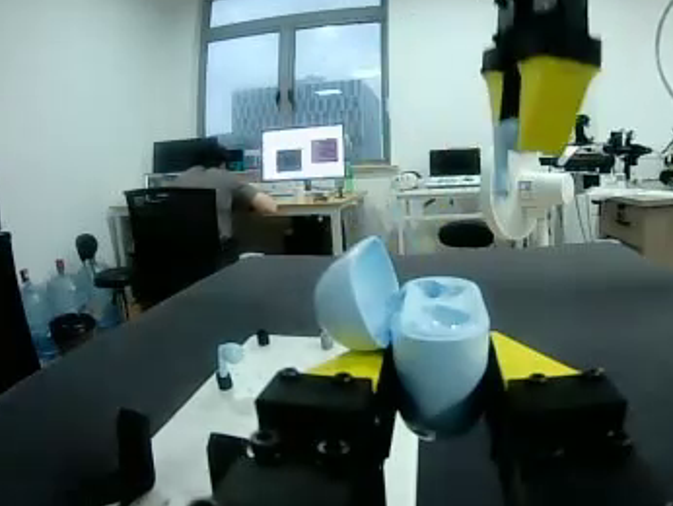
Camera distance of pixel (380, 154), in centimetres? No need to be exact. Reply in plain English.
Pixel (380, 154) lies at roughly 288 cm from the camera.

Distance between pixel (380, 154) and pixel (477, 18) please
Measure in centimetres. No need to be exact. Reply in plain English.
The 3D distance between pixel (380, 154) and pixel (477, 18) comes to 121 cm.

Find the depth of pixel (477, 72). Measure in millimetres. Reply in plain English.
Relative to the camera, pixel (477, 72) sits at a depth of 2455 mm.

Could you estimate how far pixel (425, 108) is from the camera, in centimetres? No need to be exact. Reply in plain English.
The camera sees pixel (425, 108) at a depth of 262 cm.

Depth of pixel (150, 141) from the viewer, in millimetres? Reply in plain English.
Pixel (150, 141) has a depth from the camera of 2788 mm.

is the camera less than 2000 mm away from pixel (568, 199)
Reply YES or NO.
YES

